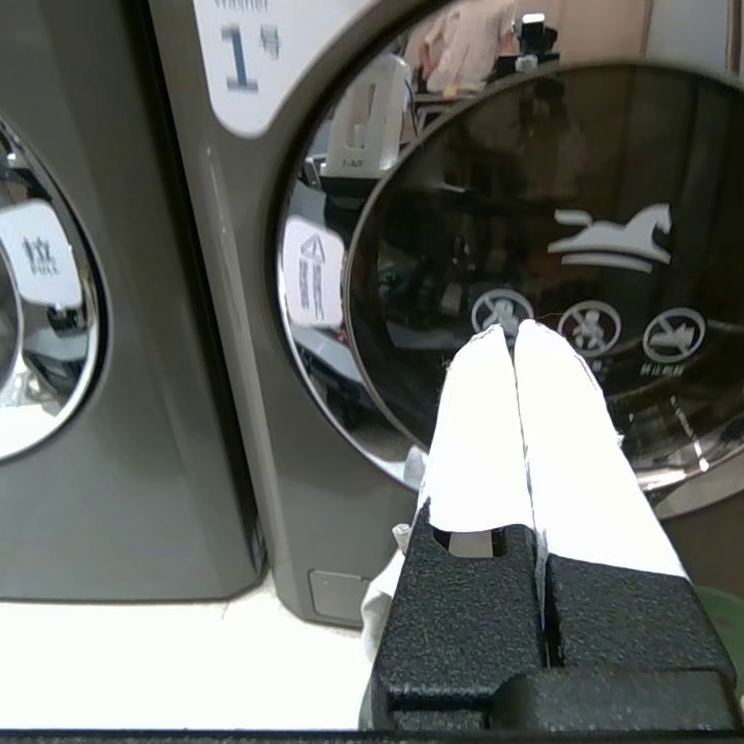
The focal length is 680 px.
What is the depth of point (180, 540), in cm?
85.4
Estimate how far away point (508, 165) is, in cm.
48.3
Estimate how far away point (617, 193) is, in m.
0.50
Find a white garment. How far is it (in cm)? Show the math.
Position in the image: (460, 42)
Opposite edges: (427, 46), (501, 46)
Apparent size = 501 - 427 = 74 px
True size: about 4.7 cm
Depth = focal length * true size / apparent size = 680 * 4.7 / 74 = 43.2 cm
